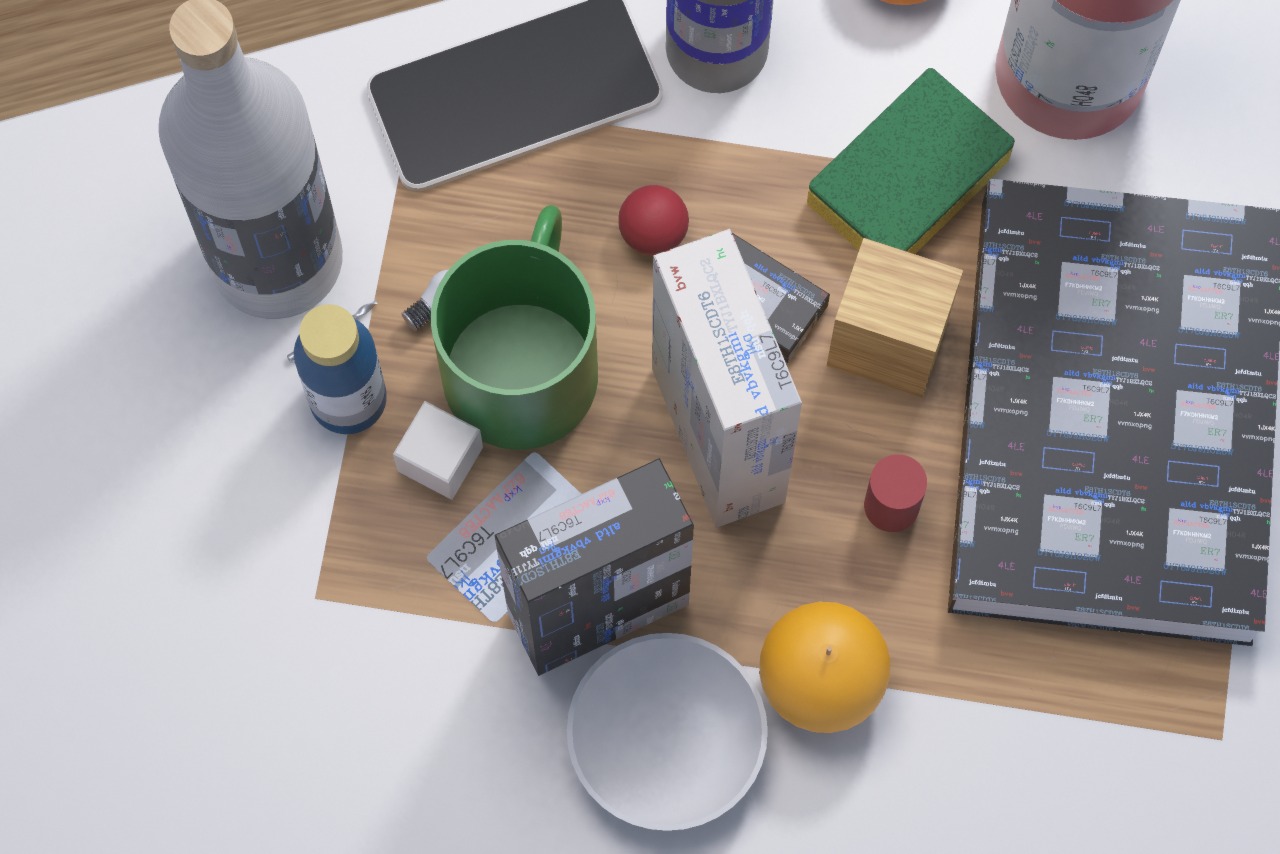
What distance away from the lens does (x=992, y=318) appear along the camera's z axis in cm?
163.7

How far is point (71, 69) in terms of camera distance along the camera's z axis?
8.912ft

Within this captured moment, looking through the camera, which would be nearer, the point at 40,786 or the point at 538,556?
the point at 538,556

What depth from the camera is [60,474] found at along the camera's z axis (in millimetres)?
1645

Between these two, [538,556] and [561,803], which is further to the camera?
[561,803]

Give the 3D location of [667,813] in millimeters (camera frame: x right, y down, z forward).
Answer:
(15, 205, 1573)

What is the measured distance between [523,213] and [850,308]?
21.3 centimetres

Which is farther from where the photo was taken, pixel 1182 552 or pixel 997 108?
pixel 997 108

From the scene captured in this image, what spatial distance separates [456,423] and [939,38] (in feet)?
1.215

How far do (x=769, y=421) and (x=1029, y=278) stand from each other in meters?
0.236

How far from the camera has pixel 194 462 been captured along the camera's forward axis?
1.647 metres

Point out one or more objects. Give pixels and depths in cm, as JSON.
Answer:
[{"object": "bottle", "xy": [339, 370], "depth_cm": 156.7}, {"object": "block", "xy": [893, 317], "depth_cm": 159.1}]

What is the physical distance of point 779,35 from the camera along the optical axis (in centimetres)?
172.7

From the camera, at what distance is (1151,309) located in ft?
5.375

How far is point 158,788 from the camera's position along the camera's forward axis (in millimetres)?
1592

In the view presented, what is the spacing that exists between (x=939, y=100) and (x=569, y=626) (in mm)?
382

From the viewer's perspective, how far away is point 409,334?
5.479 ft

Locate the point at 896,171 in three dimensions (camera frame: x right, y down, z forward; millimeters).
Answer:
(144, -144, 1669)
